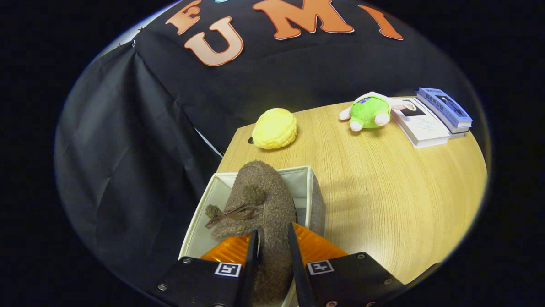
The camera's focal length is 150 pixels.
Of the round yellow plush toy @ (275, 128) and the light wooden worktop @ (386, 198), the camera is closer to the light wooden worktop.
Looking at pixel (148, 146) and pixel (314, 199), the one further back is pixel (148, 146).
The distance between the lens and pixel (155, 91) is 0.617 metres.
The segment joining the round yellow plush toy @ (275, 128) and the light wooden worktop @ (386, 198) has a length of 0.381 metres.
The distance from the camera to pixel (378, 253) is 0.165 metres.
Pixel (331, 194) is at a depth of 0.323 metres.
